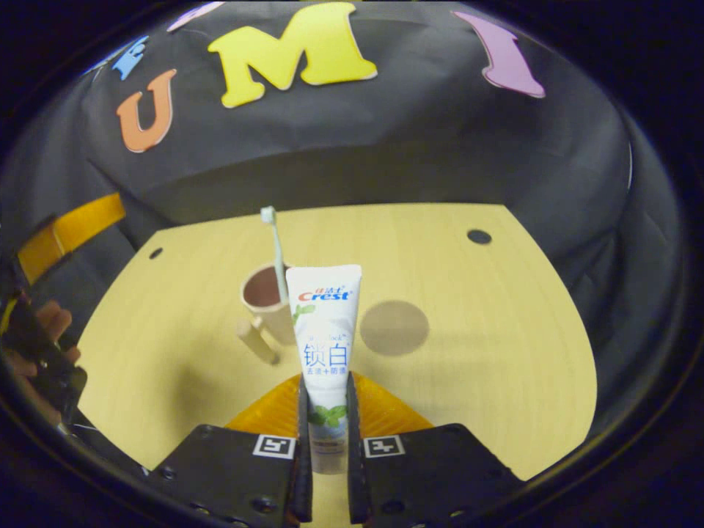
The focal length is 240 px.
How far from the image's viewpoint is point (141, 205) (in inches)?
21.05

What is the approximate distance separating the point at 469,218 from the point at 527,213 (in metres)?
0.236

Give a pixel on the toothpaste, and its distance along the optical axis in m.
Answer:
[324,331], 0.124 m

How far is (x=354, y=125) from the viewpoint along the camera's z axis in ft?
1.364

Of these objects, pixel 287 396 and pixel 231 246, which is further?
pixel 231 246

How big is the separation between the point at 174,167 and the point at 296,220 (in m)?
0.415

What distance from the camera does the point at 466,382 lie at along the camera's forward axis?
219 mm

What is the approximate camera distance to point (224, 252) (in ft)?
1.434

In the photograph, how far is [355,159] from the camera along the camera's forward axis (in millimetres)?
475

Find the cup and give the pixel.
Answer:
[268,305]

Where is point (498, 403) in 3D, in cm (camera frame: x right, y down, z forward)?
(17.7, 18.1, 18.8)

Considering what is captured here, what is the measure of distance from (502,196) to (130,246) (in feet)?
4.099

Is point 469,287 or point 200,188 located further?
point 200,188

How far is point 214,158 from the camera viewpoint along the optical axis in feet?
1.513

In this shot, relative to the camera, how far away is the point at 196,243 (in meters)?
0.482

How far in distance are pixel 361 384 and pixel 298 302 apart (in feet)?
0.218

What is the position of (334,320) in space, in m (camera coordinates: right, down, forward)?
(-0.010, 0.035, 0.127)

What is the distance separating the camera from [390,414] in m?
0.088

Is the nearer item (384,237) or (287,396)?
(287,396)
